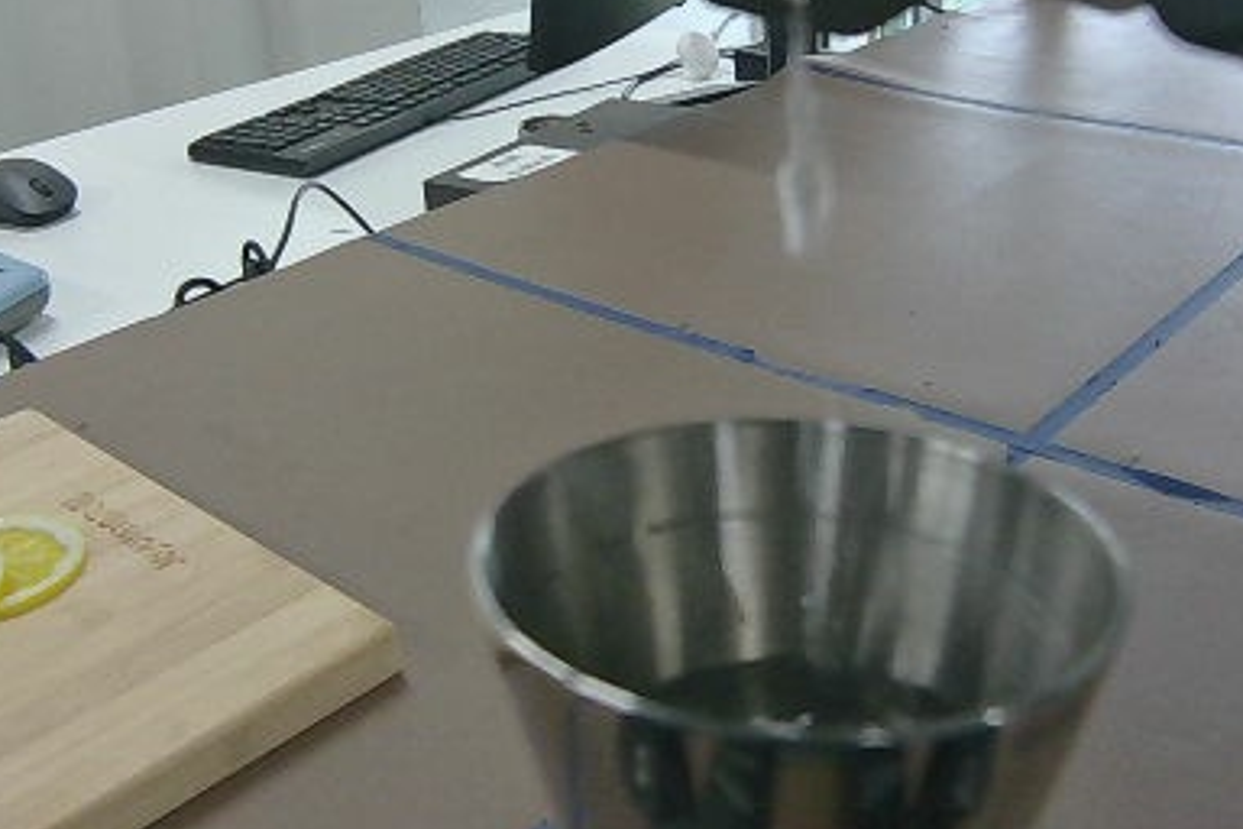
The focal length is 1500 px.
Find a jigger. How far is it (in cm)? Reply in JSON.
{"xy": [804, 652], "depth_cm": 14.0}
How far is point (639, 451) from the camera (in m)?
0.133
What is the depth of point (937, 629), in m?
0.131
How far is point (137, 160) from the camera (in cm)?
132.7
